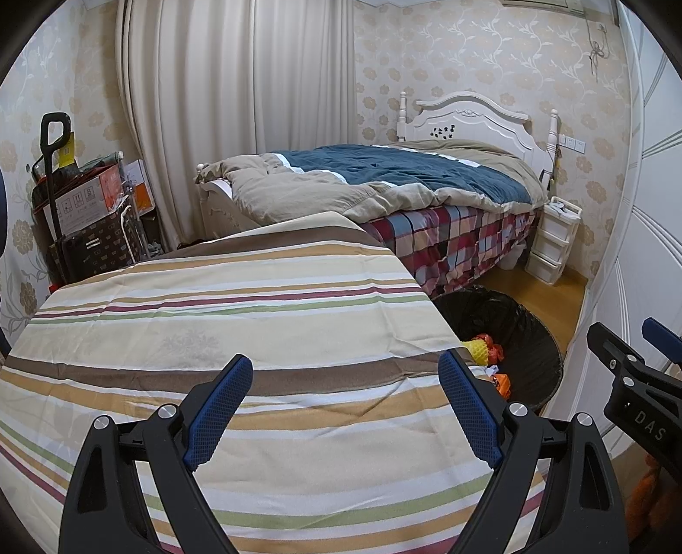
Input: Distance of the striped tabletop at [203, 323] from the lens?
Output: 287mm.
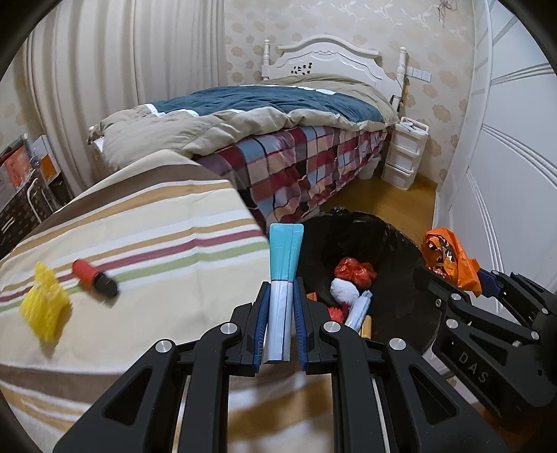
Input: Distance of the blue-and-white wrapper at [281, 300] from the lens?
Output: 106mm.
